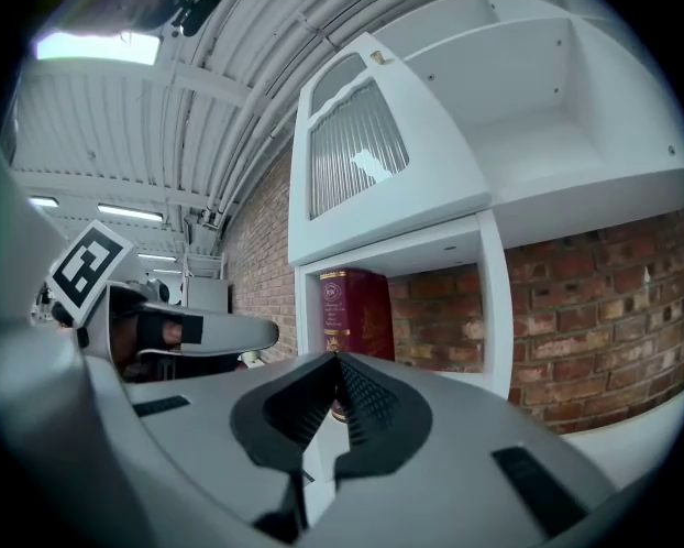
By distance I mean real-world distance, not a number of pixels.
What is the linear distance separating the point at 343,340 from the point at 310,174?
29.1 centimetres

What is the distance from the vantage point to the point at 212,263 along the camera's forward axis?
8.075ft

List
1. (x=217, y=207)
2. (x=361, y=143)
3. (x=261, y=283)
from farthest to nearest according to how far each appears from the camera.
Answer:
(x=217, y=207)
(x=261, y=283)
(x=361, y=143)

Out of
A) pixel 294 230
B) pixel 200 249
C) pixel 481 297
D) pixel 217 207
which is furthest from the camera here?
pixel 200 249

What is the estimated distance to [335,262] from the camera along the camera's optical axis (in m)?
0.23

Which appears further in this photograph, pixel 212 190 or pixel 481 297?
pixel 212 190

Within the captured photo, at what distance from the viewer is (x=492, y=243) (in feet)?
0.37

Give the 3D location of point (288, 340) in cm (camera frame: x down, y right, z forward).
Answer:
(38.1, -30.4, 88.9)

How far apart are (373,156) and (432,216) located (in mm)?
116

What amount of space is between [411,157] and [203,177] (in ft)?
9.59

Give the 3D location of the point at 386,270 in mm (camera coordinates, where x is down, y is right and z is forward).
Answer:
(-7, 78, 284)

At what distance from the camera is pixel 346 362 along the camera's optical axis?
0.10 meters

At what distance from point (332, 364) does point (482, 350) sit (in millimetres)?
423

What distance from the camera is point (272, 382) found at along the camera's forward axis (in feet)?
0.20

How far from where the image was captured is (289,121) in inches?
41.13

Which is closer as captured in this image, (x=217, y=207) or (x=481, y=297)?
(x=481, y=297)

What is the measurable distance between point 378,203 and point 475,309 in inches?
14.33

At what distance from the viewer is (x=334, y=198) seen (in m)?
0.23

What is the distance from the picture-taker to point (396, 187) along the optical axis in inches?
6.16

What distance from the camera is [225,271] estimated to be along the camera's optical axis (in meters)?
2.39

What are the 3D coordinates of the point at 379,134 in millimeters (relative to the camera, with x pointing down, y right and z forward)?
(-183, 50, 179)

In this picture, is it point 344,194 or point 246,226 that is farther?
point 246,226

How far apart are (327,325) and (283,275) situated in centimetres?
81.9
